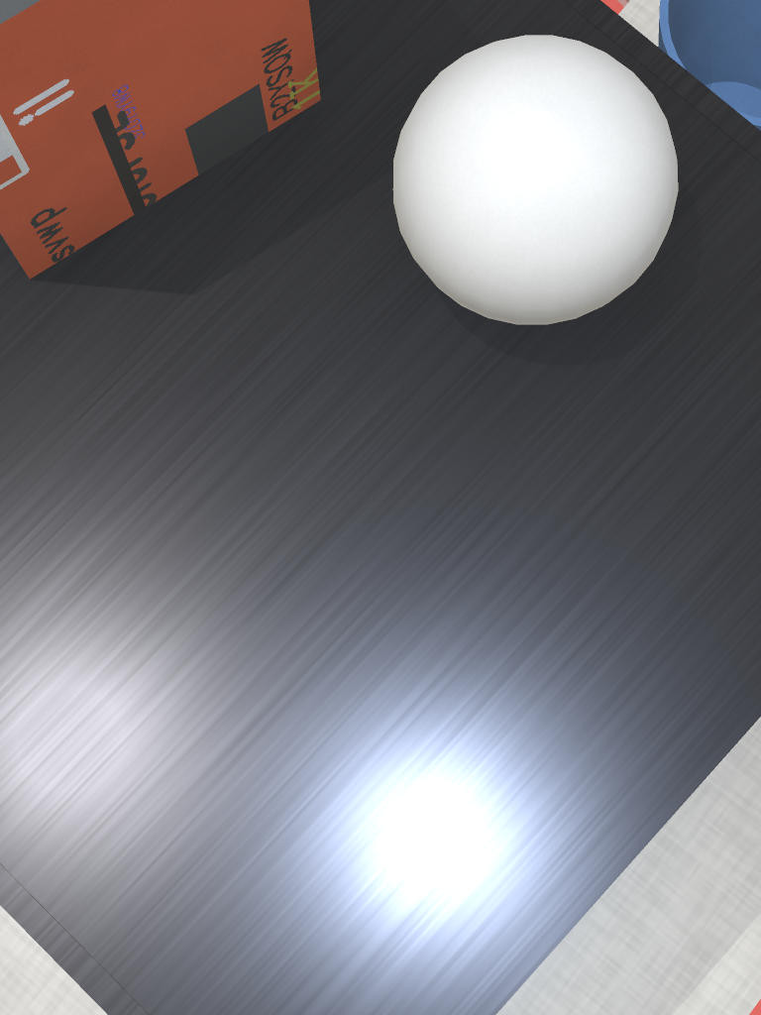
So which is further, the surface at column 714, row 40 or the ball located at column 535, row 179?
It would be the surface at column 714, row 40.

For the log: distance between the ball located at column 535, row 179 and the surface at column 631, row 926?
Looks like 340 millimeters.

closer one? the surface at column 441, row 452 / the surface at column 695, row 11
The surface at column 441, row 452, it seems.

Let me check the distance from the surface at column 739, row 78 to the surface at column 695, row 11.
Looks like 61 millimeters.

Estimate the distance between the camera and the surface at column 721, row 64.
Roughly 669 millimeters.

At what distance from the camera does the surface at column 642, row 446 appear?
About 413 millimeters.

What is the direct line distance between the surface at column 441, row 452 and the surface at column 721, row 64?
Approximately 326 millimeters.

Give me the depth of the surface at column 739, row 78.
678 millimeters.

